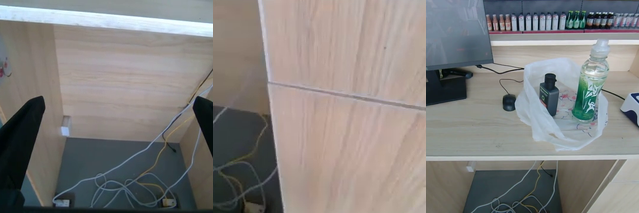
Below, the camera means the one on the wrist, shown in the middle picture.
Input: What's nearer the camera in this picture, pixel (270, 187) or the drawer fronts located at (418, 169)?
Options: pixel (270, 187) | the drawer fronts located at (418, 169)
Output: the drawer fronts located at (418, 169)
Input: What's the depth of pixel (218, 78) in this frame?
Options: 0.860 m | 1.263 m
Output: 1.263 m
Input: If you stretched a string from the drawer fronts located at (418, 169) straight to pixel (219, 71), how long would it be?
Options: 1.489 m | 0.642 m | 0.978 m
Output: 0.978 m
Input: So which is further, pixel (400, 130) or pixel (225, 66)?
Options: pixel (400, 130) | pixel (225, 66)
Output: pixel (225, 66)
